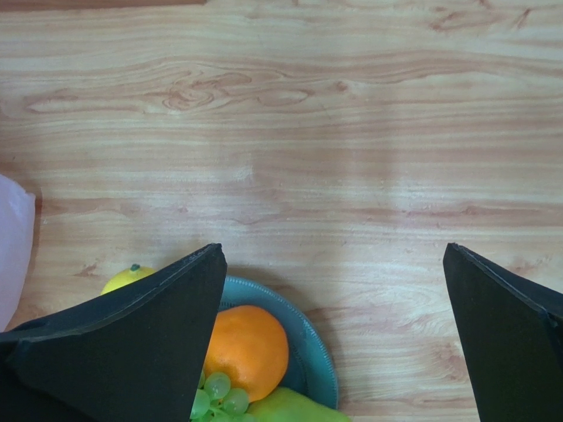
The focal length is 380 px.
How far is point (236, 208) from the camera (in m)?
0.346
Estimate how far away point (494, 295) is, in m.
0.102
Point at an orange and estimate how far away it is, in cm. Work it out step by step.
Location: (247, 350)
Edges: (230, 379), (269, 313)
Apparent size = √((269 − 230)² + (379 − 313)²) = 77 px
Real size ≈ 5.6 cm
Depth = focal length × real size ÷ apparent size = 380 × 5.6 ÷ 77 = 27.6 cm
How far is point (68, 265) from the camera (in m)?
0.356
